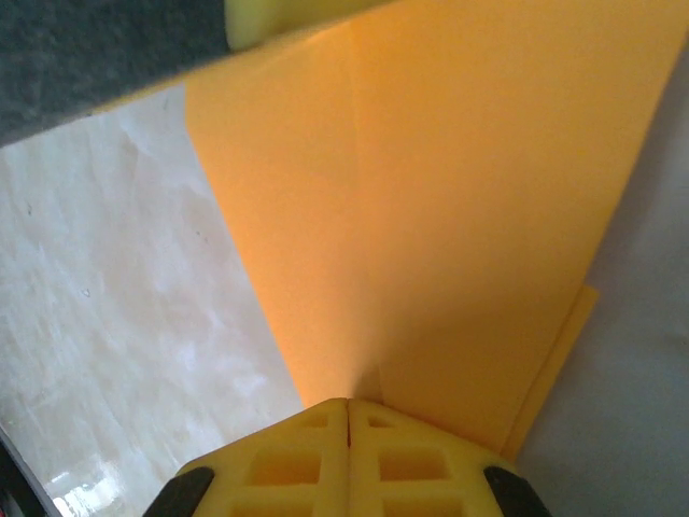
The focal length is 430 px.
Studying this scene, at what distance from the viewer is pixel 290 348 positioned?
102 millimetres

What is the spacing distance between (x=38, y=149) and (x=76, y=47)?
6.73 inches

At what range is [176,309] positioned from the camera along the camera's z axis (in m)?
0.131

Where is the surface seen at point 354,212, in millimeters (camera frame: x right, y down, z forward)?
(2, -10, 82)

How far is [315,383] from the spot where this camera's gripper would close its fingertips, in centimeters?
1.2

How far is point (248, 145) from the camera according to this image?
97 mm

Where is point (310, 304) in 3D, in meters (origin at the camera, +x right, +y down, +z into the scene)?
(-0.008, 0.009, 0.094)

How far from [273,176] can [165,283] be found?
61 mm

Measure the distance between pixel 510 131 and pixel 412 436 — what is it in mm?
52

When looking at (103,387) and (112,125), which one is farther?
(103,387)

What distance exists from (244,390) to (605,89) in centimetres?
10.6

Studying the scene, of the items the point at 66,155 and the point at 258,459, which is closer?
the point at 258,459

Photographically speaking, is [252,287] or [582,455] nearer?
[582,455]

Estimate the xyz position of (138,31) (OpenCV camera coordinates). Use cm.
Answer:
(-1.9, -2.1, 3.8)

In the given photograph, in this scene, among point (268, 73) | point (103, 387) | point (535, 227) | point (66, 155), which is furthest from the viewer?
point (103, 387)

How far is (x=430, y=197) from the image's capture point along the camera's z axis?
72 millimetres

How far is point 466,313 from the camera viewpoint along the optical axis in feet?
0.237

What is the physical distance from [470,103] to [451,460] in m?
0.055

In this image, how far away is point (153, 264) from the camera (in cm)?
13.4

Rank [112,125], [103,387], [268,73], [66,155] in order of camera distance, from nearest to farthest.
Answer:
[268,73]
[112,125]
[66,155]
[103,387]

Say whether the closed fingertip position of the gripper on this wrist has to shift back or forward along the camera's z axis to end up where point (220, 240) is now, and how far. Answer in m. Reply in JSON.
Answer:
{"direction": "forward", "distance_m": 0.018}

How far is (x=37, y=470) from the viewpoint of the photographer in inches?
10.84

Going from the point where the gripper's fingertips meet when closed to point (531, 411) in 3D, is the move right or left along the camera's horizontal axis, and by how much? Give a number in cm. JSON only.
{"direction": "right", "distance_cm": 3.0}

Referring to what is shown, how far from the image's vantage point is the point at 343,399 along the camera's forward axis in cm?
9.1

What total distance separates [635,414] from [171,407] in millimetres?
136

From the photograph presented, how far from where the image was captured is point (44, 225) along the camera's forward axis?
0.185 metres

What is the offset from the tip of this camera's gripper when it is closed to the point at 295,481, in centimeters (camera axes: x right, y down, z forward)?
(-0.9, 0.2, -2.1)
